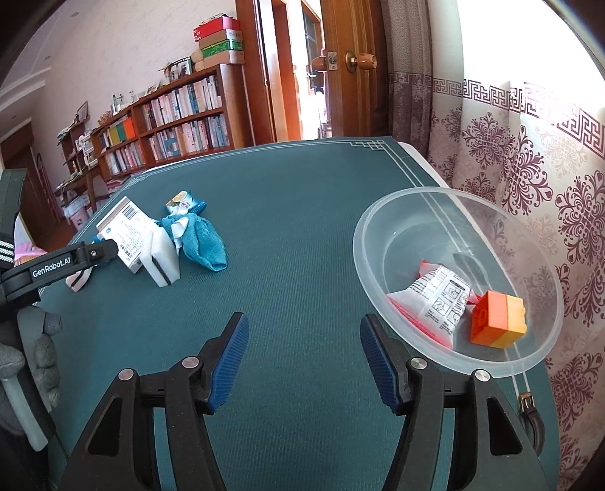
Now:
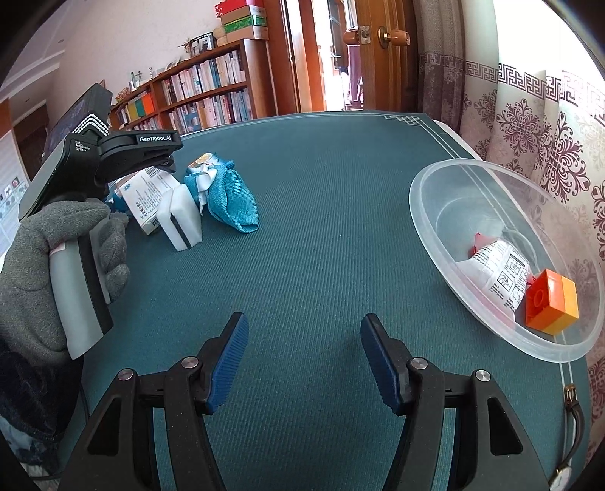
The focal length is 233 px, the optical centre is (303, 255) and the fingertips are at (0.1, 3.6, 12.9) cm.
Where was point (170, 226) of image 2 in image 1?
[152, 266]
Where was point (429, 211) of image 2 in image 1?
[377, 243]
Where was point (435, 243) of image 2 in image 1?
[370, 278]
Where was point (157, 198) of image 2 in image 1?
[139, 240]
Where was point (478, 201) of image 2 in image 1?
[433, 226]
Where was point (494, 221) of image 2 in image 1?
[445, 246]
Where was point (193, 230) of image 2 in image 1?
[172, 269]
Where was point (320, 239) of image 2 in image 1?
[281, 274]
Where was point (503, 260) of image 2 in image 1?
[441, 286]
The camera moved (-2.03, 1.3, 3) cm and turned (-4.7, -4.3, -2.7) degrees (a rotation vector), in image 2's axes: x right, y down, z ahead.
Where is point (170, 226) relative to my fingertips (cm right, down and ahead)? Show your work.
In image 1: (152, 266)
Lens distortion: too large to triangulate
Estimated depth ≈ 18.3 cm
Right of the camera ≈ -11.8 cm
Down from the camera ≈ -2.6 cm
From the fingertips = (right, down, depth) − fingertips = (-11.8, -2.6, 18.3) − (0.1, 3.6, 12.9) = (-11.9, -6.2, 5.4) cm
If I closed now, would that point be between the fingertips? no
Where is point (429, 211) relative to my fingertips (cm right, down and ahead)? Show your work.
In image 1: (377, 243)
Lens distortion: too large to triangulate
Estimated depth ≈ 17.4 cm
Right of the camera ≈ 10.7 cm
Down from the camera ≈ -3.7 cm
From the fingertips = (right, down, depth) − fingertips = (10.7, -3.7, 17.4) − (0.1, 3.6, 12.9) = (10.6, -7.3, 4.5) cm
If I closed now, would that point be between the fingertips? no
